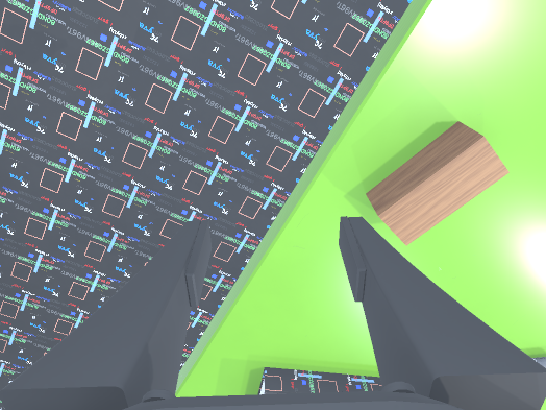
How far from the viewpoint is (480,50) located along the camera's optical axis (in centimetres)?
23.8

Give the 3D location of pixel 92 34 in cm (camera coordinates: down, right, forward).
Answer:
(-39.4, -41.9, 87.0)

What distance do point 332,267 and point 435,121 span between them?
0.14 meters

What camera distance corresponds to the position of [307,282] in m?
0.32

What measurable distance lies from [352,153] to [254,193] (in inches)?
32.31

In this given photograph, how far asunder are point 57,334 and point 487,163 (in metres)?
1.45

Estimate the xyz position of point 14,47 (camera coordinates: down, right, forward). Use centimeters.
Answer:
(-36.7, -60.3, 87.8)

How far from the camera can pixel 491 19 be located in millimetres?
230

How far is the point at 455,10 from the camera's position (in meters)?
0.23

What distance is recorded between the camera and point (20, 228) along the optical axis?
43.72 inches

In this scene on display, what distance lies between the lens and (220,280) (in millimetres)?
1227

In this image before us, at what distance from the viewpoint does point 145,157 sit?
1.02m

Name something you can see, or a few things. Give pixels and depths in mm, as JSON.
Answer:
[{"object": "block", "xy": [437, 182], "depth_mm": 245}]

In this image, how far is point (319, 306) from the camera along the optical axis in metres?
0.34
